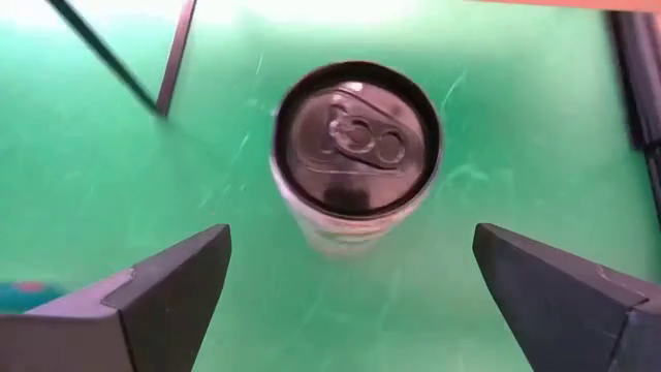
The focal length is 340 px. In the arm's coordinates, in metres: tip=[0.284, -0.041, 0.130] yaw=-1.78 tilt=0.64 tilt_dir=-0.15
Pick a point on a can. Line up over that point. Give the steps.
Can: at (355, 155)
Spot straight below the gripper: (351, 265)
Error right in the image ≈ -0.002 m
Error up in the image ≈ 0.025 m
Image right, in the arm's axes = (cos(yaw), sin(yaw)) = (cos(-1.78), sin(-1.78)) = (-0.208, -0.978)
Image up, in the arm's axes = (-sin(yaw), cos(yaw)) = (0.978, -0.208)
Move = error right × image right + error up × image up = -0.002 × (-0.208, -0.978) + 0.025 × (0.978, -0.208) = (0.025, -0.003) m
Target = tip + move = (0.284, -0.041) + (0.025, -0.003) = (0.309, -0.044) m
Length of the move = √(0.025² + (-0.003)²) = 0.025 m
Lined up before the move (within 0.02 m)? 0.025 ≥ 0.02, so no
